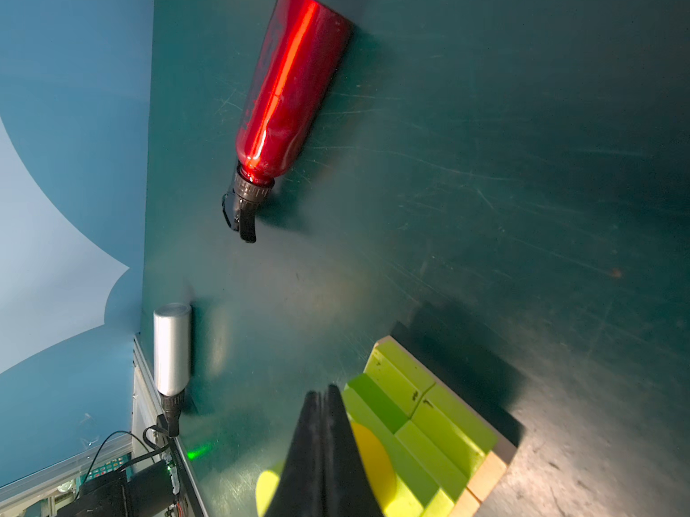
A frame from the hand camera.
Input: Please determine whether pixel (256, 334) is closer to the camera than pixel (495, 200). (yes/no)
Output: No.
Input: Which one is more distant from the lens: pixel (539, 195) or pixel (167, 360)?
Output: Pixel (167, 360) is further away.
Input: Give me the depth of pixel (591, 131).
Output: Depth: 4.7 inches.
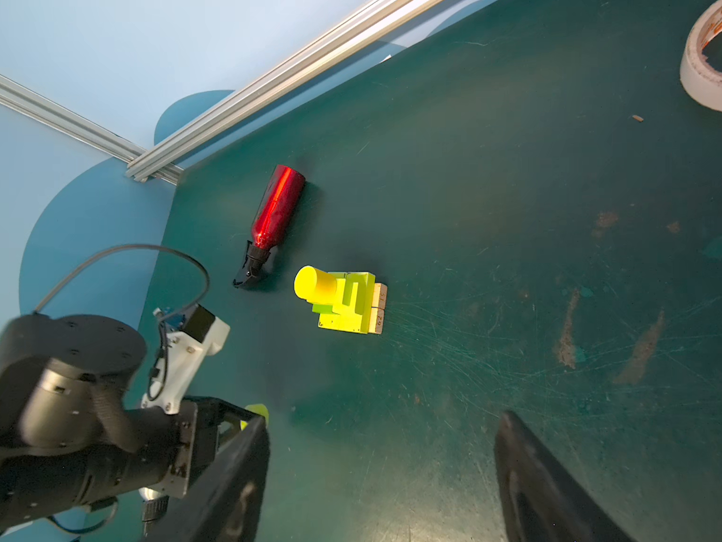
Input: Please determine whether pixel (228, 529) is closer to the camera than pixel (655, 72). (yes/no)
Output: Yes.
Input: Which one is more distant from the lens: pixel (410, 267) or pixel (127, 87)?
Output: Pixel (127, 87) is further away.
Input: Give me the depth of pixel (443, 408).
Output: Depth: 11.5 inches.
